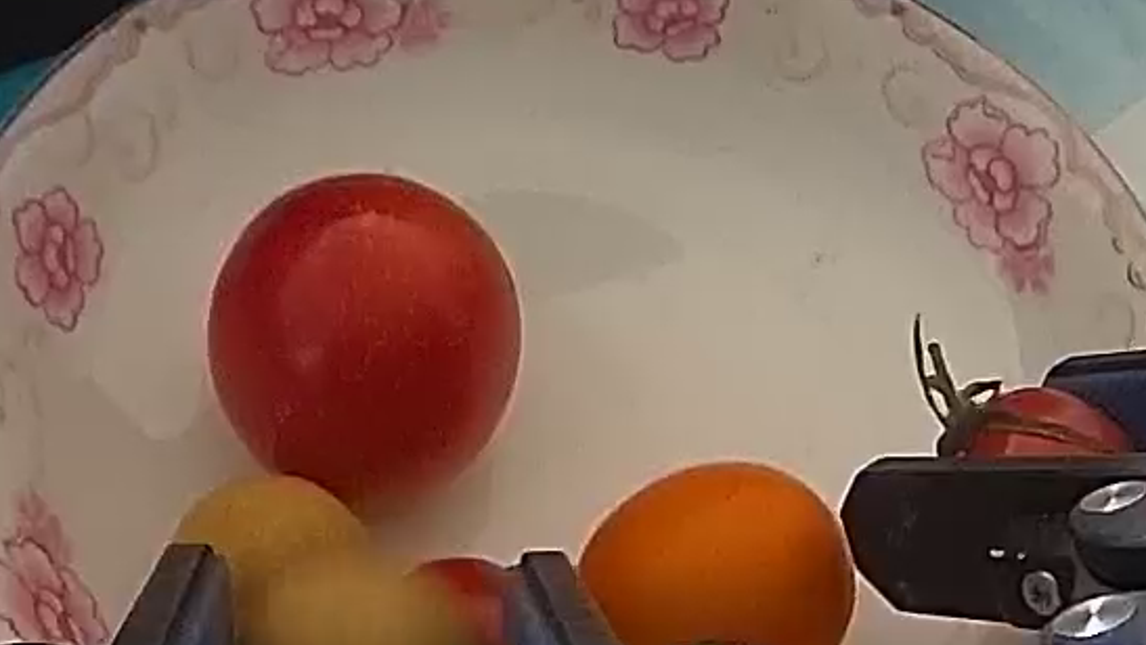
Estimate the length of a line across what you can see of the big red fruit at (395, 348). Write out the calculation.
True size ~ 4.0 cm
Edges: (218, 274), (510, 396)
Apparent size = sqrt((510 - 218)**2 + (396 - 274)**2) = 316 px
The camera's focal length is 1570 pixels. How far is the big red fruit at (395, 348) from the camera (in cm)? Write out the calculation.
Depth = focal length * true size / apparent size = 1570 * 4.0 / 316 = 19.9 cm
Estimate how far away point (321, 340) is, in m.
0.190
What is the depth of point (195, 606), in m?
0.129
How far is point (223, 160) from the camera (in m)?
0.239
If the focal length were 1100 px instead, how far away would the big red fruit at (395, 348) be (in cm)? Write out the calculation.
Depth = focal length * true size / apparent size = 1100 * 4.0 / 316 = 13.9 cm
